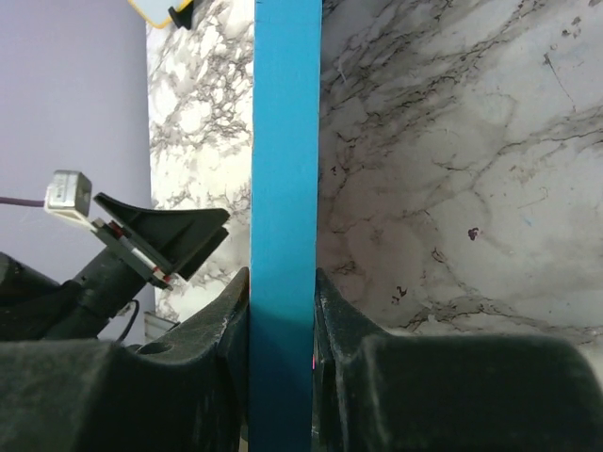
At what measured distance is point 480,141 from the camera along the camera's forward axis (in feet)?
0.867

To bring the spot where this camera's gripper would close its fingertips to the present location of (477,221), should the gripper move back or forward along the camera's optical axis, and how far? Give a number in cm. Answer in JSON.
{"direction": "forward", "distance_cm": 11.9}

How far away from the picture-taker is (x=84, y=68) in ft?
2.403

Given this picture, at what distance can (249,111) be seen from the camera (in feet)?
1.588

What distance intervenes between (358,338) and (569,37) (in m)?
0.252

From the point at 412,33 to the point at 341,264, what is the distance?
0.702 ft

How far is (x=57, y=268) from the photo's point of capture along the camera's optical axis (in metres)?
0.692

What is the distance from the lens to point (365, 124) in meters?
0.342

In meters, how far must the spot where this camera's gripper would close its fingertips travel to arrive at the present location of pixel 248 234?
0.345

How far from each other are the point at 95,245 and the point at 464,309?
0.709 m

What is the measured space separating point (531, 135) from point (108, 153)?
2.500 feet

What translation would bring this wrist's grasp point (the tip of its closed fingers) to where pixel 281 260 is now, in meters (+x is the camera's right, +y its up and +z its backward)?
(-0.001, 0.010, 0.038)

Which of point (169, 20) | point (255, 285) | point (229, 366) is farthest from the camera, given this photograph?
point (169, 20)

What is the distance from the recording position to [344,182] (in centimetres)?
36.2

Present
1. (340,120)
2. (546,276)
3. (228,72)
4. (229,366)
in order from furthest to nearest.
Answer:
(228,72), (340,120), (546,276), (229,366)

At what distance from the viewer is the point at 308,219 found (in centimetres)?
11.2

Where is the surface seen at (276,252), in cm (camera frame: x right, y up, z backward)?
(-0.8, -0.7, -11.1)

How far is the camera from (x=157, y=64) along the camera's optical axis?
0.720 m

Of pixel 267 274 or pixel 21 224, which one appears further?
pixel 21 224

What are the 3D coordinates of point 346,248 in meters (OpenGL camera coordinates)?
(0.041, -0.019, -0.363)

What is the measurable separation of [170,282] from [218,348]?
0.321 metres

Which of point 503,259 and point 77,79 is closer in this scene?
point 503,259

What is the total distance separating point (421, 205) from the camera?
11.84 inches

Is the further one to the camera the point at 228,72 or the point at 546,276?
the point at 228,72

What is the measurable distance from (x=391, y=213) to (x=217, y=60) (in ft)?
1.256

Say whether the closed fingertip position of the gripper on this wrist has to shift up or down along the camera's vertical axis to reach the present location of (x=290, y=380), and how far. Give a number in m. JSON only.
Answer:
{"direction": "down", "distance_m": 0.027}

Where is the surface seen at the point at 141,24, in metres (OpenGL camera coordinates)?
(-0.360, 0.450, -0.807)
